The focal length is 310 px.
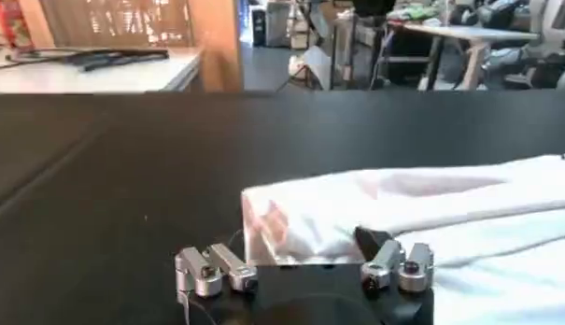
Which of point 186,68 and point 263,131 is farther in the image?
point 186,68

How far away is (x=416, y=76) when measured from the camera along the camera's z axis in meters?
3.793

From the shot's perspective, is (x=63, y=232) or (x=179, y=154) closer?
(x=63, y=232)

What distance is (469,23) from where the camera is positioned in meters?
2.343

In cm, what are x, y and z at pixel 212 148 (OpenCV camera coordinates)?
(-8.5, -1.8, 37.8)

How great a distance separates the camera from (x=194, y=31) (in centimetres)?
112.8

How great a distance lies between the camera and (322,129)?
433mm

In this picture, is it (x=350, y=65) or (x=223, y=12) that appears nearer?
(x=223, y=12)

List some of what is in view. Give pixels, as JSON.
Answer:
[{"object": "T-shirt", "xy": [437, 202]}]

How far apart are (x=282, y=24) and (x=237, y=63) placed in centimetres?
540.5

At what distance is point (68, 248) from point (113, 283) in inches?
2.25

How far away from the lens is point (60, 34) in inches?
46.19

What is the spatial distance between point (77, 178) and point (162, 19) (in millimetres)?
1057

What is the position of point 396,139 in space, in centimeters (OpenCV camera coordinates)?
(14.9, -3.0, 40.1)

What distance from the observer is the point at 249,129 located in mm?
432

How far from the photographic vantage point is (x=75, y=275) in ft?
0.672

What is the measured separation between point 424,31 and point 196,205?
1.951 metres

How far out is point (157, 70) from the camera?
2.534 ft
